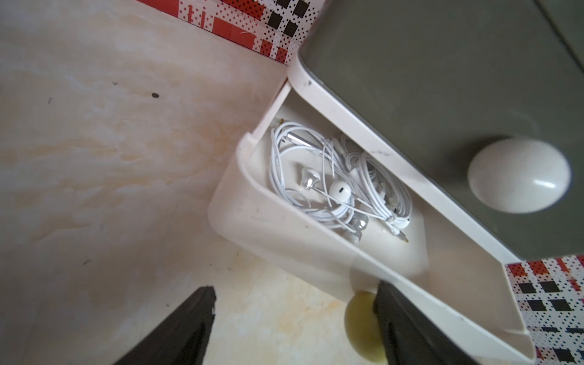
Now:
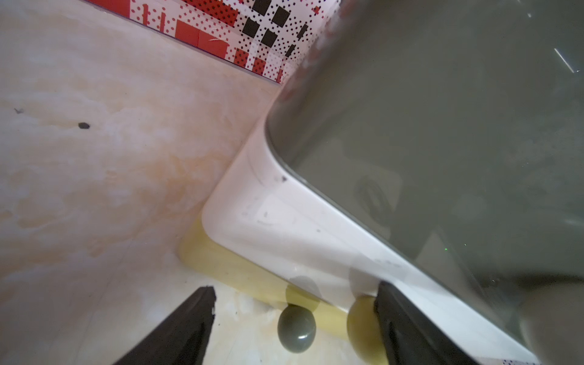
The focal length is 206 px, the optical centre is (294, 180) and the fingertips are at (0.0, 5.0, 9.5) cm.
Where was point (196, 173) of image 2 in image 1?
[234, 136]
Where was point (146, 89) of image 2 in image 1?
[194, 71]
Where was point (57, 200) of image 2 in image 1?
[142, 145]
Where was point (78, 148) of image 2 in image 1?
[152, 111]
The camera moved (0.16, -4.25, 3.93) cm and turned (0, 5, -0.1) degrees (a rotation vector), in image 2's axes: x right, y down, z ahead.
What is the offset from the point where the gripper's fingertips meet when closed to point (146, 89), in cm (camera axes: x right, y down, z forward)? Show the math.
Match in image 1: (194, 71)
Lens distortion: small
Without the rotation = (194, 71) rotated by (0, -5, 0.1) degrees = (171, 66)
Parallax in x = 171 - 146 = 25 px
Pixels from centre = 171 - 294 = -123 px
Depth = (focal length · move right - pixels from centre · move ahead) / parallax = (206 · 0.16 - (-123) · 3.93) / 25 = (32.96 - (-483.39)) / 25 = 516.35 / 25 = 20.7 cm
Right of the camera ≈ -15.1 cm
Down from the camera ≈ -8.5 cm
From the fingertips = (right, down, depth) - fingertips = (-15.1, -8.5, 20.7) - (0.0, 5.0, 9.5) = (-15.1, -13.5, 11.2) cm
Would closing now pinch that exact spot? no
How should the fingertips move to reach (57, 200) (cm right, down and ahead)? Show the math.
Match in image 1: (142, 145)
Lens distortion: small
Without the rotation = (142, 145) rotated by (0, -5, 0.1) degrees = (112, 142)
Parallax in y = 142 - 200 = -58 px
Pixels from centre = 142 - 180 = -38 px
Depth = (focal length · move down - pixels from centre · move ahead) / parallax = (206 · (-4.25) - (-38) · 3.93) / (-58) = (-875.5 - (-149.34)) / (-58) = -726.16 / (-58) = 12.5 cm
Right of the camera = (x - centre x) · depth / focal length = (57 - 294) · 12.5 / 206 = -14.4 cm
Down from the camera = (y - centre y) · depth / focal length = (200 - 180) · 12.5 / 206 = 1.2 cm
From the fingertips = (right, down, depth) - fingertips = (-14.4, 1.2, 12.5) - (0.0, 5.0, 9.5) = (-14.4, -3.8, 3.0) cm
Would closing now pinch that exact spot? no
